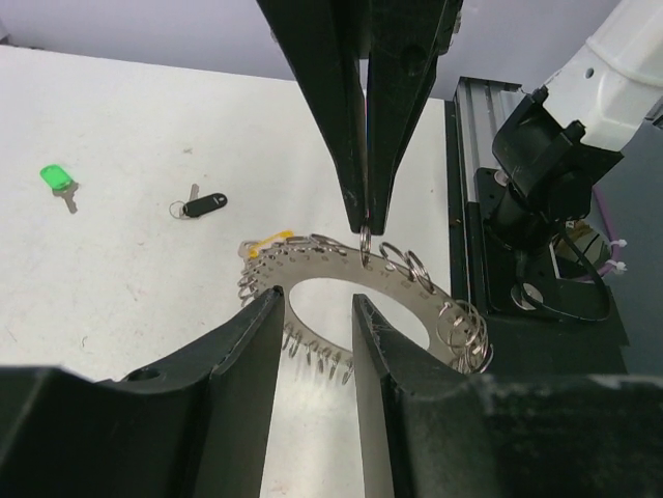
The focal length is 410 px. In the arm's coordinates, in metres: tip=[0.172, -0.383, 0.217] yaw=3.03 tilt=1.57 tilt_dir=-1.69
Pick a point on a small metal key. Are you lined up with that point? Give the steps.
Small metal key: at (67, 192)
Where the gripper would land, going straight down: (312, 445)
Gap right in the picture ≈ -0.281 m
Gap up in the picture ≈ 0.250 m
Picture right, in the arm's axes = (cos(yaw), sin(yaw)) = (cos(3.03), sin(3.03)) = (-0.994, 0.111)
Picture up, in the arm's axes = (-sin(yaw), cos(yaw)) = (-0.111, -0.994)
Move = gap right × picture right + gap up × picture up = -0.281 × (-0.994, 0.111) + 0.250 × (-0.111, -0.994) = (0.252, -0.280) m
Target = tip + move = (0.172, -0.383) + (0.252, -0.280) = (0.424, -0.663) m
Distance to move = √(0.252² + (-0.280)²) = 0.377 m
Lined up (within 0.02 m)? 0.377 ≥ 0.02, so no
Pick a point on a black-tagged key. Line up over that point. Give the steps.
Black-tagged key: at (210, 202)
Where the gripper would land, going straight down: (312, 445)
Gap right in the picture ≈ -0.119 m
Gap up in the picture ≈ 0.240 m
Picture right, in the arm's axes = (cos(yaw), sin(yaw)) = (cos(3.03), sin(3.03)) = (-0.994, 0.111)
Picture up, in the arm's axes = (-sin(yaw), cos(yaw)) = (-0.111, -0.994)
Move = gap right × picture right + gap up × picture up = -0.119 × (-0.994, 0.111) + 0.240 × (-0.111, -0.994) = (0.092, -0.252) m
Target = tip + move = (0.172, -0.383) + (0.092, -0.252) = (0.264, -0.635) m
Distance to move = √(0.092² + (-0.252)²) = 0.268 m
Already lined up (within 0.02 m)? 0.268 ≥ 0.02, so no
